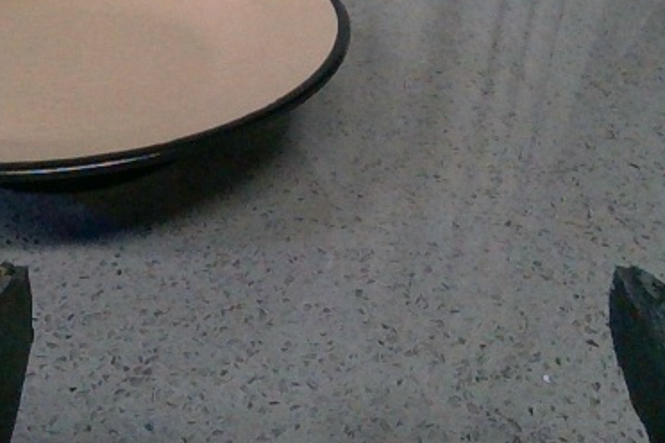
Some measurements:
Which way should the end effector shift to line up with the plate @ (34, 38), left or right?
Left

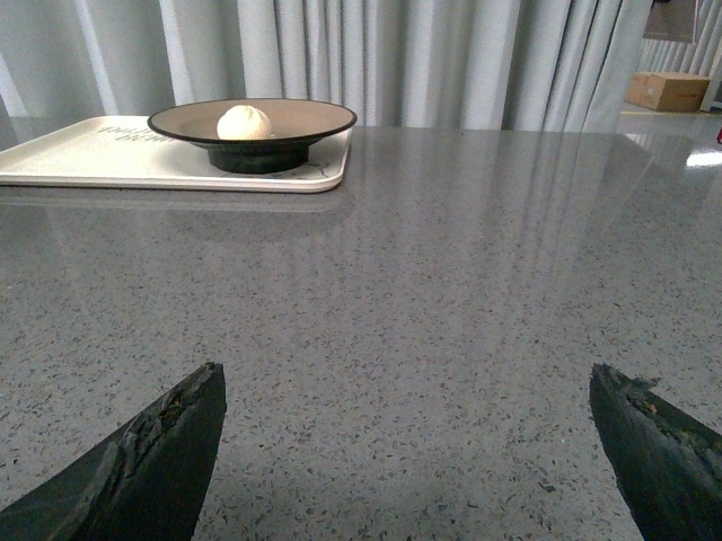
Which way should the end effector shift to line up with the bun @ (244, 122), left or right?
Left

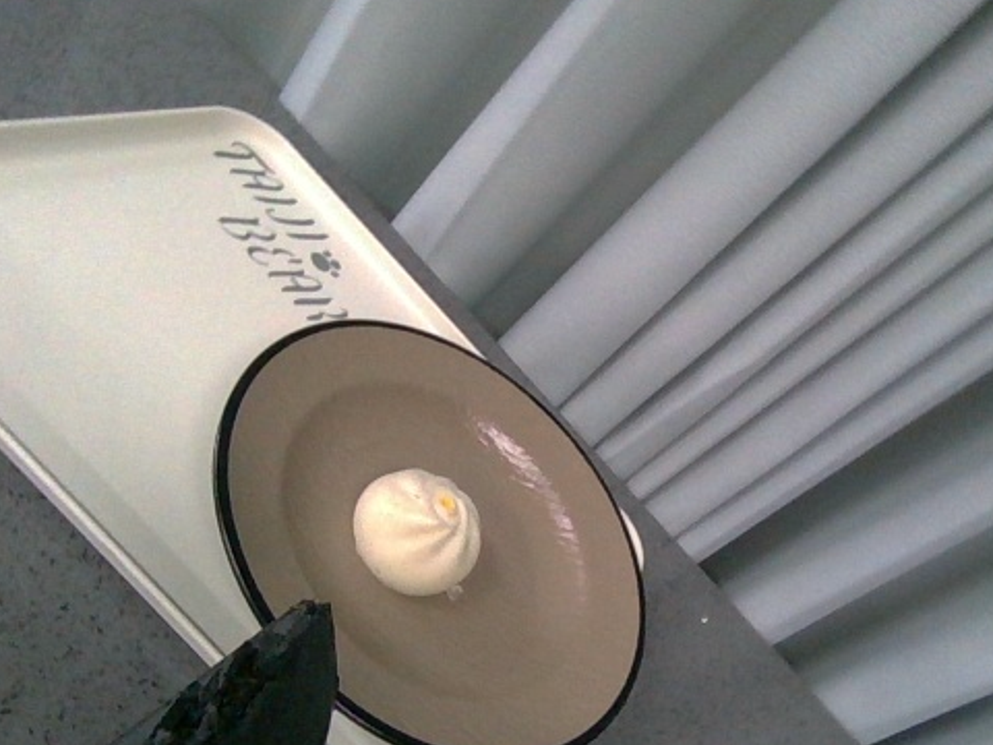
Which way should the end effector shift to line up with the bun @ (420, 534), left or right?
Left

